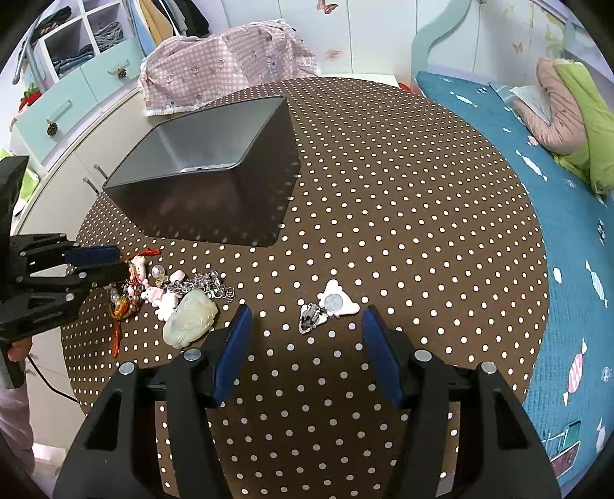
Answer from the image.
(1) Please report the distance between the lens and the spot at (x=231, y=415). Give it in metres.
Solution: 0.105 m
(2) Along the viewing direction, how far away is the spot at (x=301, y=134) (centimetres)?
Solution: 23.7 cm
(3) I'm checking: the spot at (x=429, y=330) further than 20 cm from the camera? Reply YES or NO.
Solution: NO
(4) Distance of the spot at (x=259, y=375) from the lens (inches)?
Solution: 4.6 in
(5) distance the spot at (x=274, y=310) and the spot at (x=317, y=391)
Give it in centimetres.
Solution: 5.4 cm
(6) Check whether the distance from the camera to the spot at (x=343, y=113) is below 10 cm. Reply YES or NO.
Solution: NO
